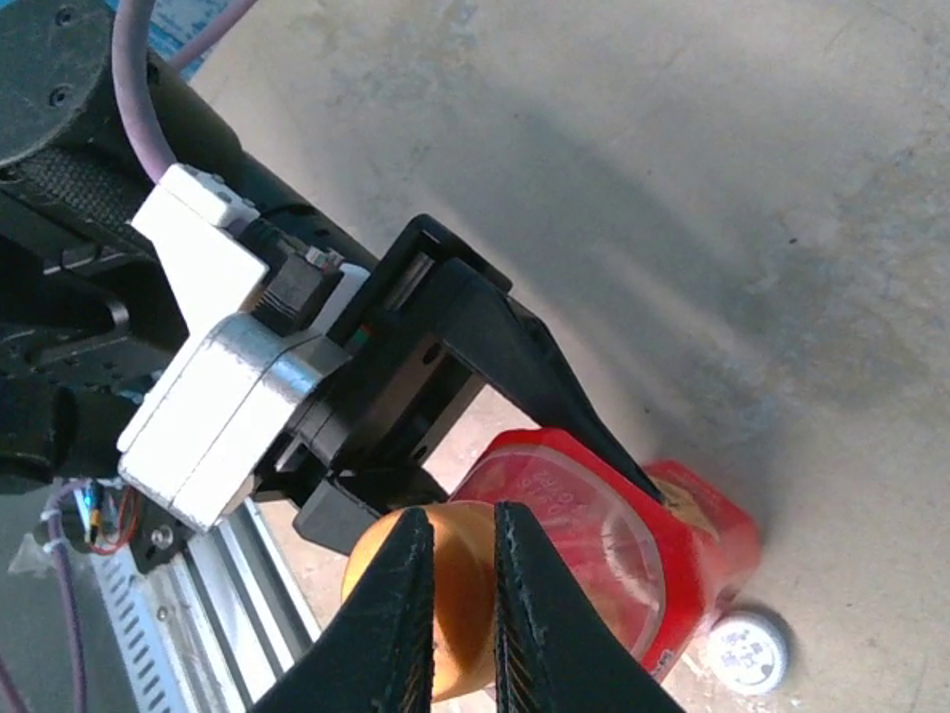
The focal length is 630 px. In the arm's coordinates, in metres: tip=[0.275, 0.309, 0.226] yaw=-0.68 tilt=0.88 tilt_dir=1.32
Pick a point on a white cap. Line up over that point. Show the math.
White cap: at (749, 656)
Going straight down, the gripper lands at: (472, 538)
Error right in the image: about 0.021 m
Error up in the image: about -0.051 m
Image right, in the arm's axes = (cos(yaw), sin(yaw)) = (cos(-0.68), sin(-0.68)) = (0.778, -0.629)
Image up, in the arm's axes = (-sin(yaw), cos(yaw)) = (0.629, 0.778)
Move = error right * image right + error up * image up = 0.021 * (0.778, -0.629) + (-0.051) * (0.629, 0.778) = (-0.016, -0.053) m
New position = tip + move = (0.275, 0.309) + (-0.016, -0.053) = (0.259, 0.256) m
Distance to move = sqrt((-0.016)^2 + (-0.053)^2) = 0.055 m
Lined up before moving (within 0.02 m)? 0.055 >= 0.02, so no
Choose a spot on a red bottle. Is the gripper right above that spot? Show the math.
Red bottle: at (656, 568)
Going straight down, the gripper lands at: (472, 538)
Error right in the image: about 0.018 m
Error up in the image: about -0.007 m
Image right, in the arm's axes = (cos(yaw), sin(yaw)) = (cos(-0.68), sin(-0.68)) = (0.778, -0.629)
Image up, in the arm's axes = (-sin(yaw), cos(yaw)) = (0.629, 0.778)
Move = error right * image right + error up * image up = 0.018 * (0.778, -0.629) + (-0.007) * (0.629, 0.778) = (0.010, -0.017) m
New position = tip + move = (0.275, 0.309) + (0.010, -0.017) = (0.285, 0.292) m
Distance to move = sqrt(0.010^2 + (-0.017)^2) = 0.01972 m
Lined up (within 0.02 m)? 0.01972 < 0.02, so yes
